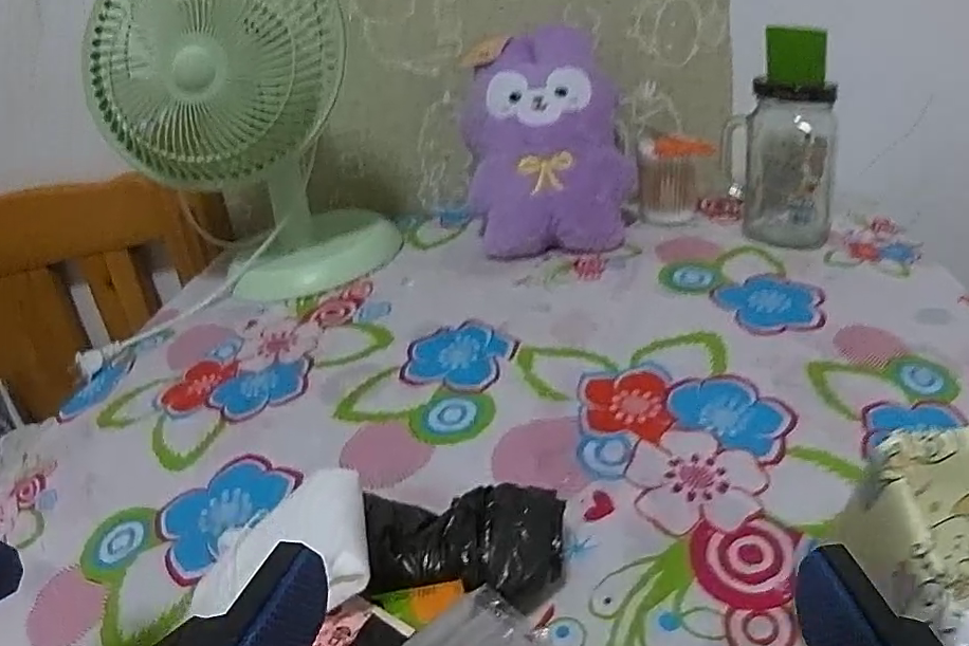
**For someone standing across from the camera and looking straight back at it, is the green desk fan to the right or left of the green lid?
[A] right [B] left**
[A]

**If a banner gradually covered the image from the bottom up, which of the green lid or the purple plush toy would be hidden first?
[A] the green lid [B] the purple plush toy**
[B]

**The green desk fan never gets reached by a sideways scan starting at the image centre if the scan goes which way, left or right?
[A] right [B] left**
[A]

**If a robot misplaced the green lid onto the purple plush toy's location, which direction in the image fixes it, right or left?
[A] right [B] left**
[A]

